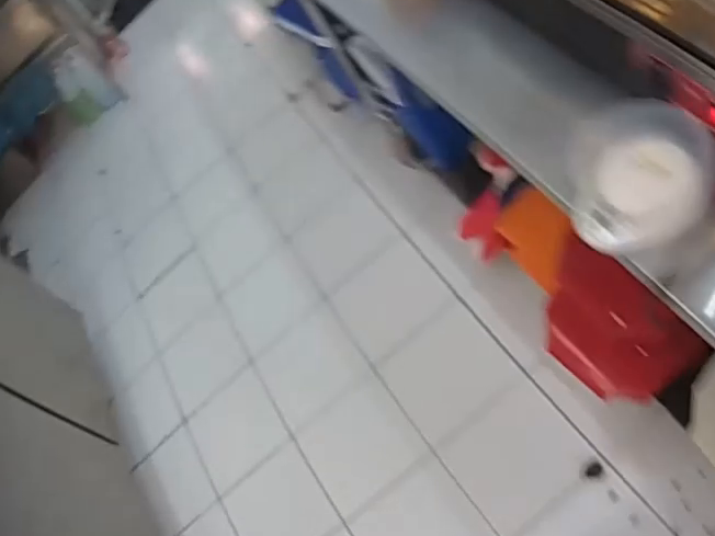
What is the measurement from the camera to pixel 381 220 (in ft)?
6.580

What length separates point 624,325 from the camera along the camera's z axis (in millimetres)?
1124

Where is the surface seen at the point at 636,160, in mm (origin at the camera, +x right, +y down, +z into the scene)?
(316, -125, 717)

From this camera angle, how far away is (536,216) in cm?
136.2

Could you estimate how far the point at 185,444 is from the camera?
194.8cm

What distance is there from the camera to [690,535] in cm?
120.0

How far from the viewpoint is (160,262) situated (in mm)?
2389

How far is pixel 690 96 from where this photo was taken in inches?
26.55

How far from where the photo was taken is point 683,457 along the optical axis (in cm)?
133.6

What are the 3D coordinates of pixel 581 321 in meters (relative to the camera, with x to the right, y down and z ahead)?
(0.417, 0.101, 1.208)

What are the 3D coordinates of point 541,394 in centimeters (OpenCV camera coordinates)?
(42.8, 30.2, 153.1)

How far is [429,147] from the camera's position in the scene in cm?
178.5
